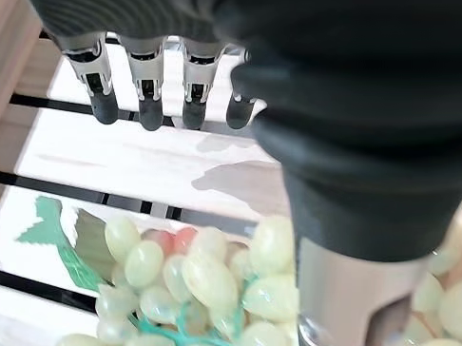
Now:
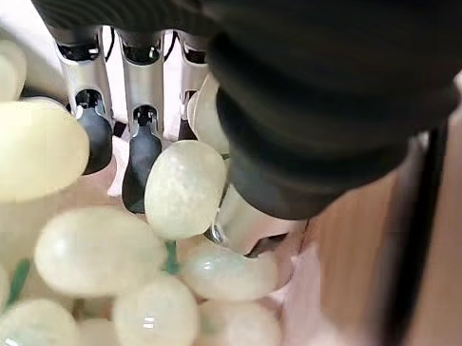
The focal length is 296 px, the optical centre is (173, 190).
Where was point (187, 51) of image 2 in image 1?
on the gripper
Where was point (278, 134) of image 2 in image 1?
on the gripper
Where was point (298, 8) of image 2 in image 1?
on the gripper
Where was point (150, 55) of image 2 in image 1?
on the gripper
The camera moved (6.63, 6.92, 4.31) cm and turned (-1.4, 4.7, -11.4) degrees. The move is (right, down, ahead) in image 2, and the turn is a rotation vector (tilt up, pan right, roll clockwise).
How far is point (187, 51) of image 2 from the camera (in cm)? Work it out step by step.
Same point in image 1: it moves with the camera, so can't triangulate
Estimated depth ≈ 12.1 cm
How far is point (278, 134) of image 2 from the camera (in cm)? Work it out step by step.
Same point in image 1: it moves with the camera, so can't triangulate
Estimated depth ≈ 6.3 cm
